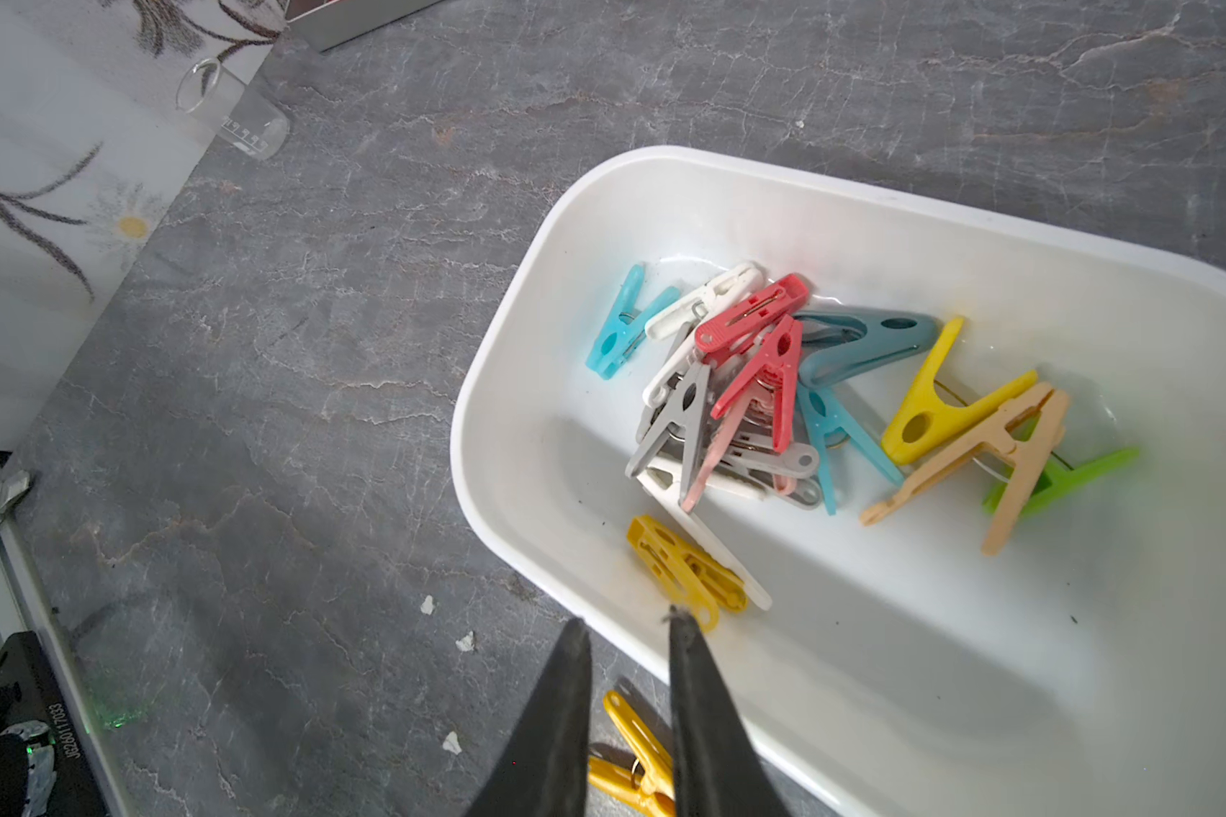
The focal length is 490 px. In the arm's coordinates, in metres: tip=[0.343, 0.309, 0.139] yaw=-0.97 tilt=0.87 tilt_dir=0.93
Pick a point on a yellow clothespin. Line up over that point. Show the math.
Yellow clothespin: at (684, 568)
Where the gripper would land: (720, 604)
Offset right in the image ≈ -0.012 m
Offset up in the image ≈ 0.012 m
Image right, in the arm's axes = (cos(yaw), sin(yaw)) = (cos(-0.97), sin(-0.97)) = (0.565, -0.825)
Image up, in the arm's axes = (-sin(yaw), cos(yaw)) = (0.825, 0.565)
Move = offset right * image right + offset up * image up = -0.012 * (0.565, -0.825) + 0.012 * (0.825, 0.565) = (0.003, 0.017) m
New position = tip + move = (0.343, 0.309) + (0.003, 0.017) = (0.346, 0.326) m
Distance to move = sqrt(0.003^2 + 0.017^2) = 0.017 m
Lined up before the move (within 0.02 m)? 0.017 < 0.02, so yes
